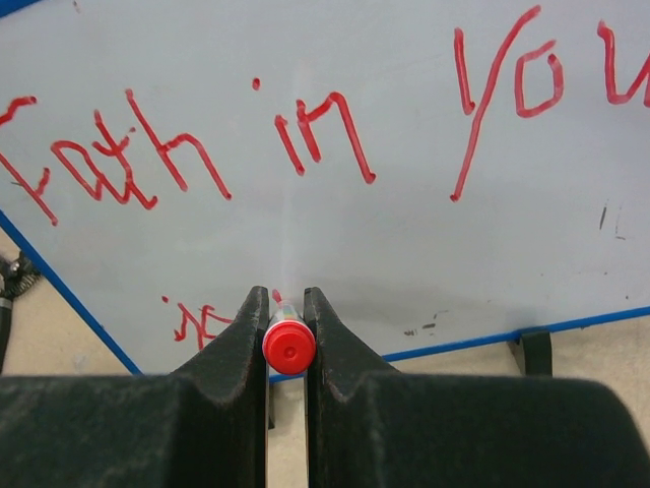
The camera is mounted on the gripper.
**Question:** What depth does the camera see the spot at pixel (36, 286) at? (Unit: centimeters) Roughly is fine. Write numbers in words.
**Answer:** thirty-five centimetres

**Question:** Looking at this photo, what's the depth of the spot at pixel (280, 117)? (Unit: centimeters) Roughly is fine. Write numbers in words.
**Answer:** sixteen centimetres

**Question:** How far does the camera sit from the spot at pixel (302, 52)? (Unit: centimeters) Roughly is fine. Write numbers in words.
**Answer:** fourteen centimetres

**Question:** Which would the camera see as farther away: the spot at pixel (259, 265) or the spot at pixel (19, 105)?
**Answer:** the spot at pixel (259, 265)

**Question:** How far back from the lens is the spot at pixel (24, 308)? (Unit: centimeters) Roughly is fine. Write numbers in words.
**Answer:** thirty-five centimetres

